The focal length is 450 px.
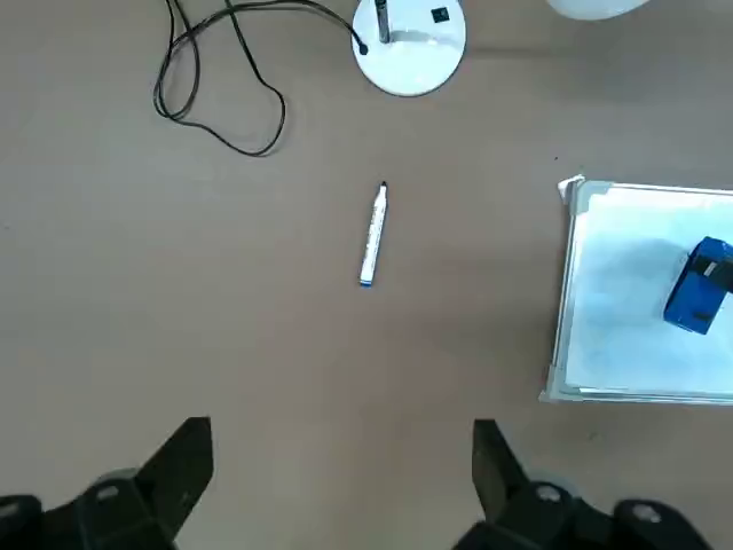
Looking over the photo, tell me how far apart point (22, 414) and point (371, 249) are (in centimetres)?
53.4

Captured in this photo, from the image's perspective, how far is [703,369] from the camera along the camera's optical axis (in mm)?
613

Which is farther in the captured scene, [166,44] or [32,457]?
[32,457]

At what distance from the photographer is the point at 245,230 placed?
0.577 metres

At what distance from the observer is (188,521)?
0.636 meters

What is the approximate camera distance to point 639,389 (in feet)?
2.011

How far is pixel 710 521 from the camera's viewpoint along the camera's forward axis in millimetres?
654

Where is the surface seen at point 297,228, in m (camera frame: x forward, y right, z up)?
(0.578, -0.092, 0.069)

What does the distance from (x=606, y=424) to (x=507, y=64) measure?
0.507 meters

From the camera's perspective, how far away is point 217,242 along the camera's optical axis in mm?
579

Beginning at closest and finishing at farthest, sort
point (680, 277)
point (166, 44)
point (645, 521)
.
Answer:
point (645, 521), point (166, 44), point (680, 277)

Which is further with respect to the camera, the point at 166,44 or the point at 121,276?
the point at 121,276

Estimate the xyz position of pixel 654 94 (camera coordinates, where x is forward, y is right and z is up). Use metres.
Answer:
(0.559, 0.363, 0.237)

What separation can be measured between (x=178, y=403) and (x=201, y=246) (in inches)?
8.70

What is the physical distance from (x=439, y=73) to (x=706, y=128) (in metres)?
0.353

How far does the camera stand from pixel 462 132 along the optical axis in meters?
0.563

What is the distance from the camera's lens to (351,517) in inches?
25.21

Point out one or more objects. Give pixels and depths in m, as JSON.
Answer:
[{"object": "marker", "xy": [373, 232], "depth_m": 0.573}]
